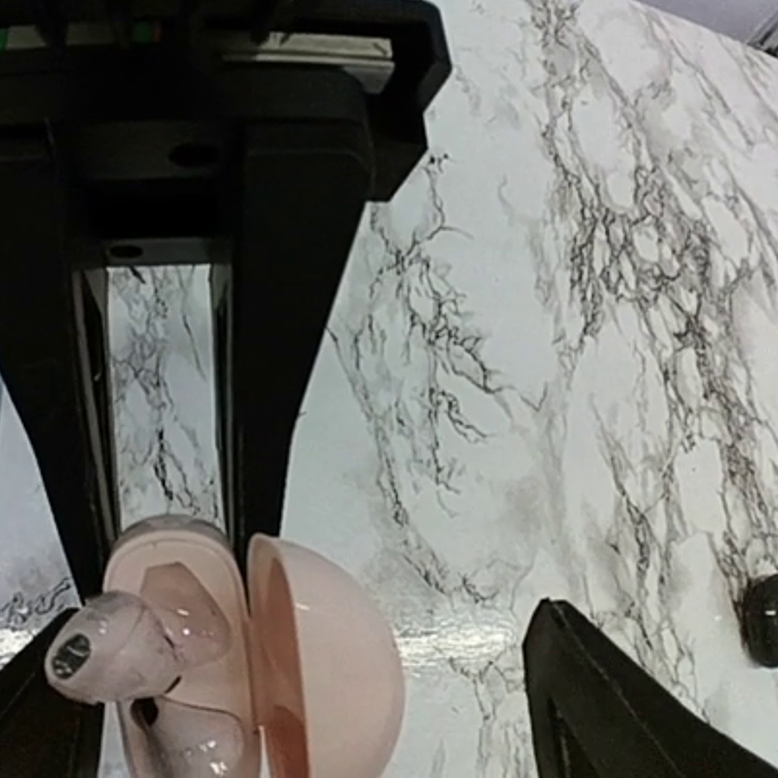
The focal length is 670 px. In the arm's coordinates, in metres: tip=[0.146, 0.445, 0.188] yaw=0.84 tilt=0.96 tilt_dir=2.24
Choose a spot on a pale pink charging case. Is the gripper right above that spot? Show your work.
Pale pink charging case: pixel (311, 676)
Where the gripper would land: (321, 647)
Offset right in the image ≈ -0.007 m
Offset up in the image ≈ -0.003 m
Image right, in the arm's axes = (cos(yaw), sin(yaw)) = (cos(0.84), sin(0.84)) = (0.667, 0.745)
Image up, in the arm's axes = (-sin(yaw), cos(yaw)) = (-0.745, 0.667)
Move = offset right × image right + offset up × image up = -0.007 × (0.667, 0.745) + (-0.003) × (-0.745, 0.667) = (-0.002, -0.007) m
New position = tip + move = (0.146, 0.445) + (-0.002, -0.007) = (0.144, 0.438) m
Distance to move = √((-0.002)² + (-0.007)²) = 0.007 m
Lined up (within 0.02 m)? 0.007 < 0.02, so yes
